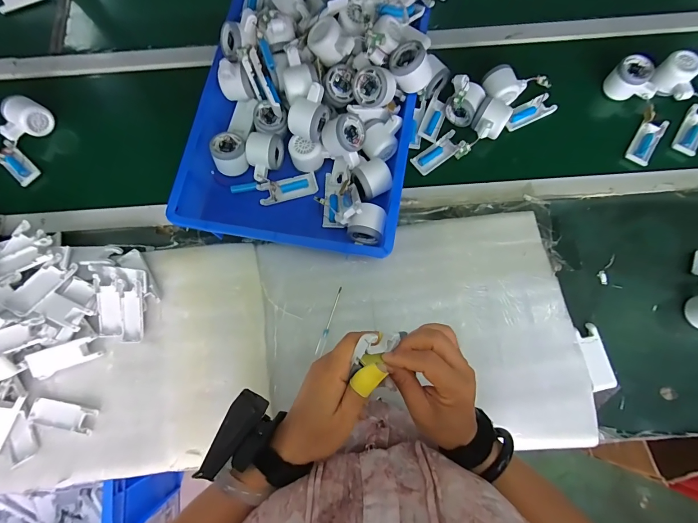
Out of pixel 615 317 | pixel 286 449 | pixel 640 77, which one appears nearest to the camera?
pixel 286 449

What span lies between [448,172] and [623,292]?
0.358 metres

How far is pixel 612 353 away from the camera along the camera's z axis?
533mm

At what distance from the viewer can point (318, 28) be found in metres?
0.552

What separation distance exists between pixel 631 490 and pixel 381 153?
4.669 feet

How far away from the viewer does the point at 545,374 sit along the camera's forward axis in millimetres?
523

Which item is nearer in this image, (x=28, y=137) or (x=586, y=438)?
(x=586, y=438)

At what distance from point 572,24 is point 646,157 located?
0.309 metres

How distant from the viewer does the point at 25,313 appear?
520mm

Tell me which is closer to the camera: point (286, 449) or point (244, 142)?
point (286, 449)

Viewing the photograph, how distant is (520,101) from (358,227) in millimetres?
415

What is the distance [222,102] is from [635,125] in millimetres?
763

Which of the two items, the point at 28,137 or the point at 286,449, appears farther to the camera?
the point at 28,137

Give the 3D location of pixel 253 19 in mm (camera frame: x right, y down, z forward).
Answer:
(-157, -399, 570)

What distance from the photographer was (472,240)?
57.7 cm

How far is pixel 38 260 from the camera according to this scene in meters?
0.541

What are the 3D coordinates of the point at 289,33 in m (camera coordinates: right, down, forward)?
(-0.101, -0.386, 0.583)

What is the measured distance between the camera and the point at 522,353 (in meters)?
0.536

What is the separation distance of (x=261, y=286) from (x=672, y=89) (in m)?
0.831

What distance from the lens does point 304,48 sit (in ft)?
1.944

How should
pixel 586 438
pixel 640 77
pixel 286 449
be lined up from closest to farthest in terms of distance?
pixel 286 449 < pixel 586 438 < pixel 640 77

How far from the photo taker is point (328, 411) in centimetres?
27.9

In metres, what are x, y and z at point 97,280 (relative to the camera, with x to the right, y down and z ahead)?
(-0.412, 0.032, 0.554)
